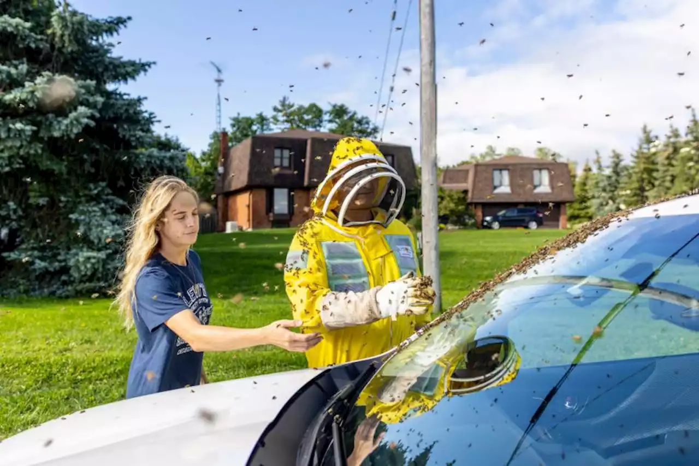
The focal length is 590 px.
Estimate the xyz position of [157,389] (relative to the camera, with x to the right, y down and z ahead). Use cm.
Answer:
(-76, 62, 235)

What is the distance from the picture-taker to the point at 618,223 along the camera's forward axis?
6.28ft

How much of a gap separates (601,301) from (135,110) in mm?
11809

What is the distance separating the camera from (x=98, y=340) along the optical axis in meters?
7.47

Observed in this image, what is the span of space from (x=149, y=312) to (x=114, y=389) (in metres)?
3.41

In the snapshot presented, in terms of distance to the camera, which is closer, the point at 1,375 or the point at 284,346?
the point at 284,346

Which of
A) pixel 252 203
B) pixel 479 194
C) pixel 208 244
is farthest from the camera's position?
pixel 479 194

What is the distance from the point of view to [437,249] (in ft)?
25.0

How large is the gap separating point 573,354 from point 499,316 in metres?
0.33

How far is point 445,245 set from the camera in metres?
20.8

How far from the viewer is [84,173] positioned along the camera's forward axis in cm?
1190

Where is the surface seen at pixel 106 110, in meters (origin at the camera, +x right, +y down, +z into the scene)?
(-4.85, -2.45, 11.81)

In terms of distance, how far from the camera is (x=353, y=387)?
1833mm

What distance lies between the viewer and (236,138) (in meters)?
55.3

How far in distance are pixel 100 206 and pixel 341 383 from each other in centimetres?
1087

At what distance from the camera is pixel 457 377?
1.57m

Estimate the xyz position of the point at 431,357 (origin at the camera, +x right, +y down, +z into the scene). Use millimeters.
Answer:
(247, 372, 1774)

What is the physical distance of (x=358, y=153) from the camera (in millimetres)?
2746

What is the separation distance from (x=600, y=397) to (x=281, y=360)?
5.10 metres

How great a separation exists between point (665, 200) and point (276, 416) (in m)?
1.38

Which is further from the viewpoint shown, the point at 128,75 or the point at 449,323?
the point at 128,75

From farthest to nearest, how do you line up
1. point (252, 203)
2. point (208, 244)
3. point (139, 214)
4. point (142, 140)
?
point (252, 203) → point (208, 244) → point (142, 140) → point (139, 214)

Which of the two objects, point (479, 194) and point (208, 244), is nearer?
point (208, 244)
